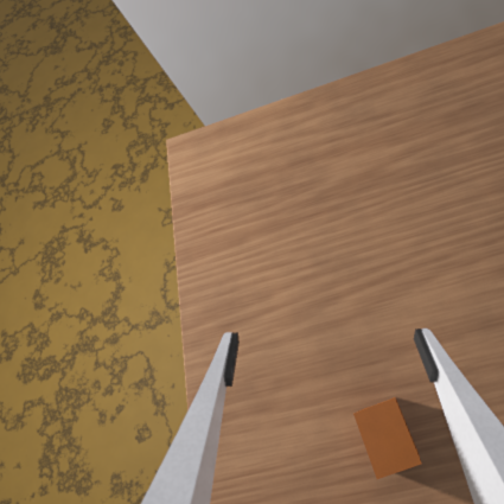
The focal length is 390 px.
Input: What is the fingertip distance to the block @ <387, 438> (meters)? A rough figure will do. Digits only.
Output: 0.18
Input: Would the surface at <234, 212> remain out ahead of the end effector after it moves 0.2 m forward?
Output: Yes
Input: Does the end effector have to travel left to line up with the surface at <234, 212>?
Output: Yes
